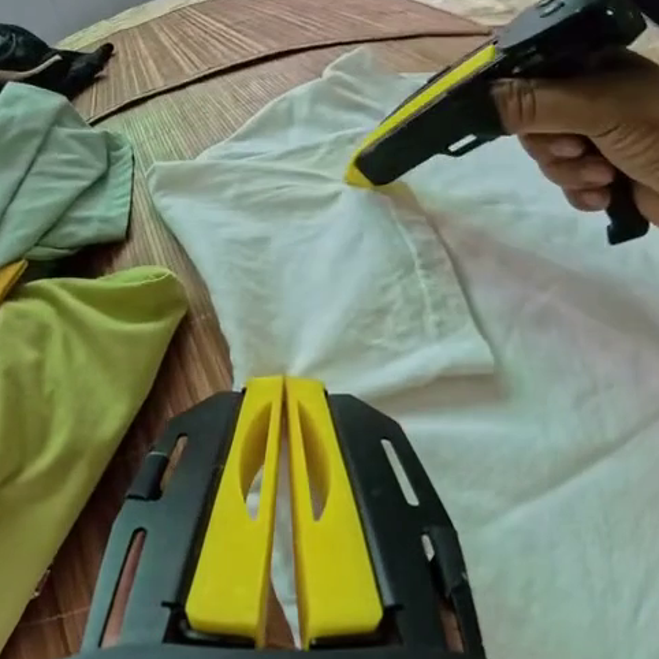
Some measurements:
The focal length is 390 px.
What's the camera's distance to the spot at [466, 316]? 23.3cm
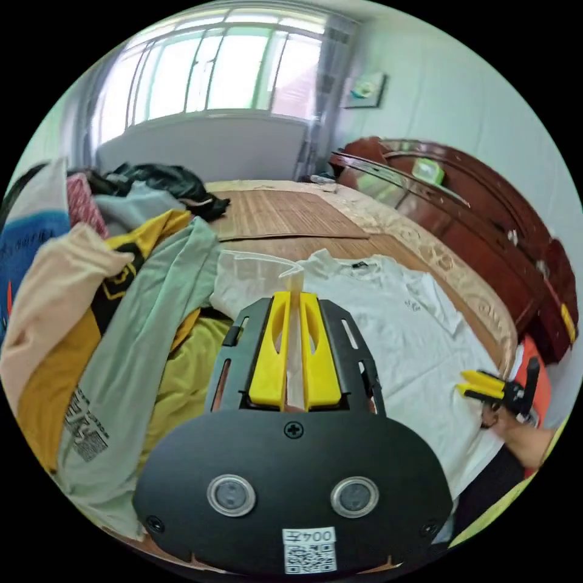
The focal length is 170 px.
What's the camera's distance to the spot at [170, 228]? 32.4cm
